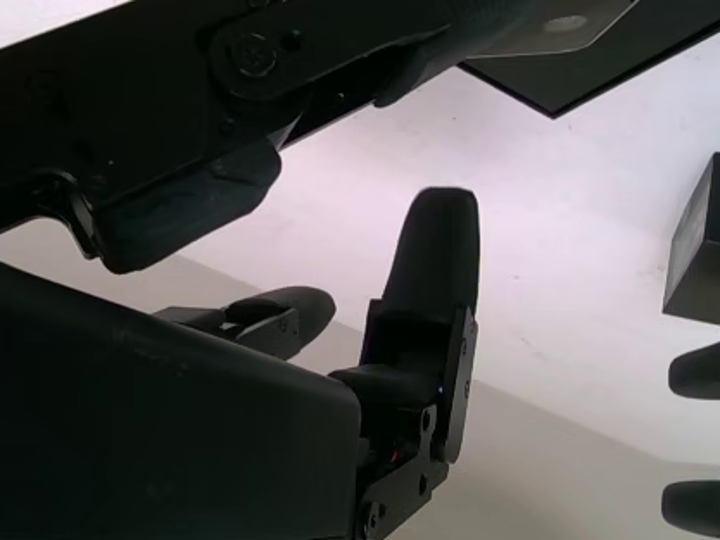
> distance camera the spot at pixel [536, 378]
72.0 centimeters
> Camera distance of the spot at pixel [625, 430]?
82.5 centimeters
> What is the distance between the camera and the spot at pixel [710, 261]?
27.2 centimeters
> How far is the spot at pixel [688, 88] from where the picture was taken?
24.0 centimeters
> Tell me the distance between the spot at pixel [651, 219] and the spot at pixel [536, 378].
40.8 centimeters
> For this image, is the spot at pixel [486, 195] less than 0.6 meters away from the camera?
Yes
